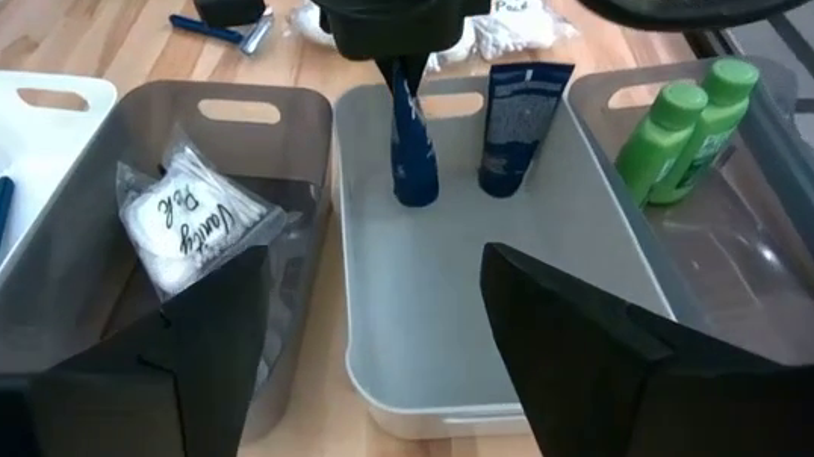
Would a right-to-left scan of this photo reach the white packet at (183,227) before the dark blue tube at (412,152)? No.
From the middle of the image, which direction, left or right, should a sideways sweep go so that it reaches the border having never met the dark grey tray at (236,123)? Right.
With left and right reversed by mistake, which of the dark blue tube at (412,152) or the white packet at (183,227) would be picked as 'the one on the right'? The white packet.
